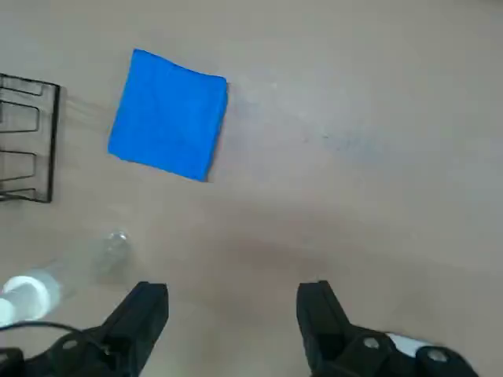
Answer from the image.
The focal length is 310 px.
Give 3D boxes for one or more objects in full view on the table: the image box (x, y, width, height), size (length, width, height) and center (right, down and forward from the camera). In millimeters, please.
1. blue folded cloth: [108, 49, 119, 132], [185, 183, 33], [-143, -127, 543] mm

